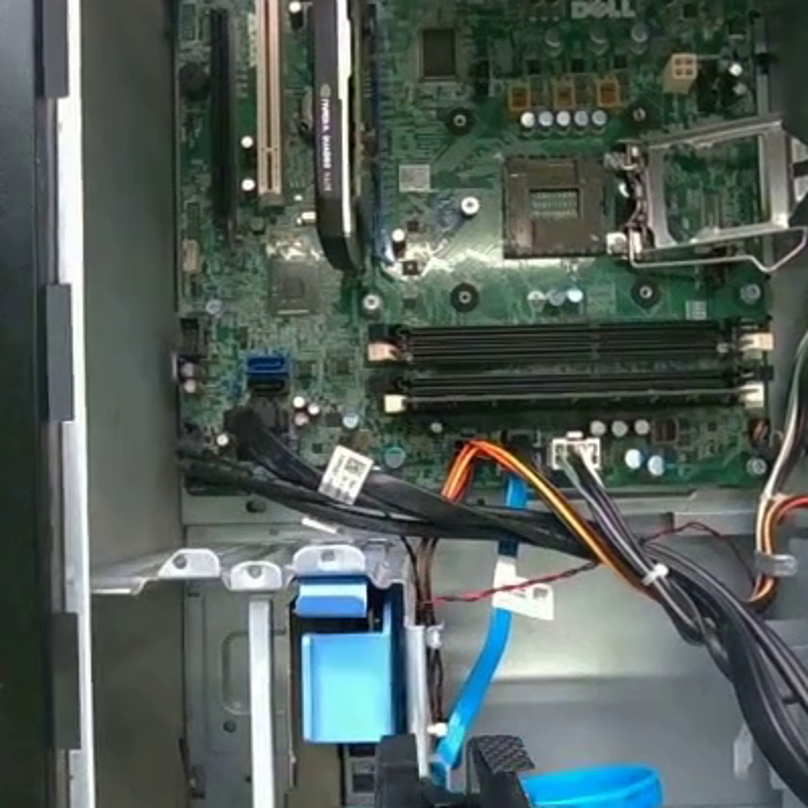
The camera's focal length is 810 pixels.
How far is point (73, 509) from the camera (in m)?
0.187
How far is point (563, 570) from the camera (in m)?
0.307
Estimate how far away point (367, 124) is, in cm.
28.7
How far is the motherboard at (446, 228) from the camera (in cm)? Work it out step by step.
Actual size ≈ 24.4 cm
Edge pixels: (179, 228), (786, 228)
Size in pixels = 786 − 179 = 607 px
Depth = focal length × actual size ÷ size in pixels = 810 × 24.4 ÷ 607 = 32.6 cm
